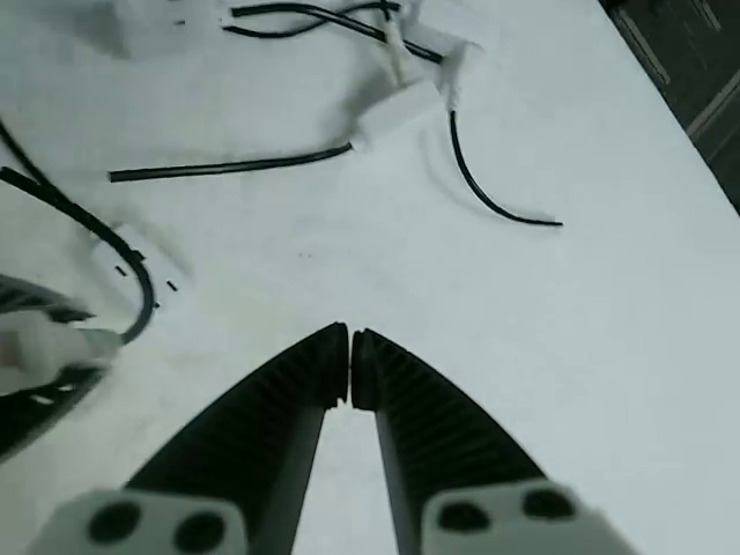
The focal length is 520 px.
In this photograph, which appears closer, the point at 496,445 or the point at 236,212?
the point at 496,445

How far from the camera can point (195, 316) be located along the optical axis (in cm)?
28.6

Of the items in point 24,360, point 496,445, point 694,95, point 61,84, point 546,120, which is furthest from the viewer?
point 694,95

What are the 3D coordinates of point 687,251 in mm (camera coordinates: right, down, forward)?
(234, -20, 400)

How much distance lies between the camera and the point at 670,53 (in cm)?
131.9

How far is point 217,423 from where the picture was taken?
0.092 meters

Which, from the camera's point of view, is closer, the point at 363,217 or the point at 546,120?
the point at 363,217

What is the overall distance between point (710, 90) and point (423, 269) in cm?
140.7

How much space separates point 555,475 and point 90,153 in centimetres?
34.7

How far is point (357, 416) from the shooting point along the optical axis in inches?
12.34

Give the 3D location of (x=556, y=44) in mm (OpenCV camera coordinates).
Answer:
(123, -163, 366)

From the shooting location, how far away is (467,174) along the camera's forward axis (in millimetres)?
330

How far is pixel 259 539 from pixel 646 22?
1553 millimetres

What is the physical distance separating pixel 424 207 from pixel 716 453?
30.4cm

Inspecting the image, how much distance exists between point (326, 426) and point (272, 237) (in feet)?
0.378

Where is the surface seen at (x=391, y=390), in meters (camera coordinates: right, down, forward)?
(0.002, 0.023, 0.106)

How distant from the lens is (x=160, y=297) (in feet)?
0.863

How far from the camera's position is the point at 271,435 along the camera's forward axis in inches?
3.55

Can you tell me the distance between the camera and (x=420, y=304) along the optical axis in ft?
1.079

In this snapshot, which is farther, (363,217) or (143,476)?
(363,217)

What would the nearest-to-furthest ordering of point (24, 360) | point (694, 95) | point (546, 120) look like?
point (24, 360)
point (546, 120)
point (694, 95)

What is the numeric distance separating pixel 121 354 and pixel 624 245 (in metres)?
0.338

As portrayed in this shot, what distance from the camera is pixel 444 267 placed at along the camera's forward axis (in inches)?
13.19
